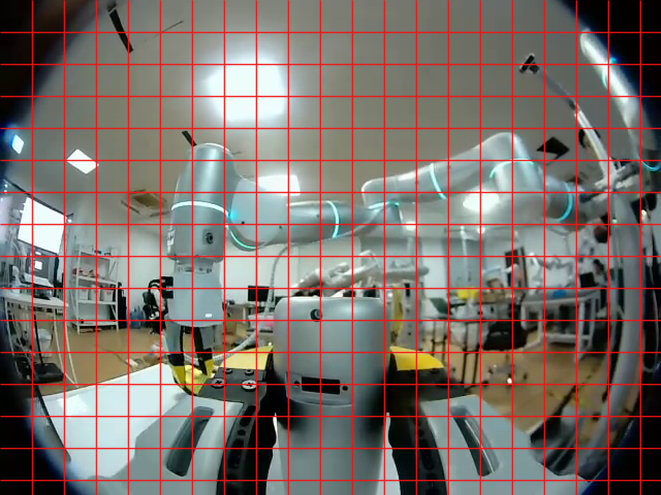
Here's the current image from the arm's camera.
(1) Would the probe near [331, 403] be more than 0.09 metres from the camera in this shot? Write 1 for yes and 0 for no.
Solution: 0
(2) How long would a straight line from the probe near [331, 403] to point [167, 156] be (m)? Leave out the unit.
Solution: 3.20
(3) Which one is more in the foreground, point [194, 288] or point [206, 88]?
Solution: point [194, 288]
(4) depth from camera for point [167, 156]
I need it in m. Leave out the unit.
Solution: 2.00
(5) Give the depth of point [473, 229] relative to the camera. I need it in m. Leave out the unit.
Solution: 4.36
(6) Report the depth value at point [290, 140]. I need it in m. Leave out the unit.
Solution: 2.22
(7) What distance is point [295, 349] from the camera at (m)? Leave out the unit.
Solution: 0.07
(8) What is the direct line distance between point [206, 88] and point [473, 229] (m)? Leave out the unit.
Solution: 5.44
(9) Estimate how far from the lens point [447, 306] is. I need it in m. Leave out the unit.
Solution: 2.01
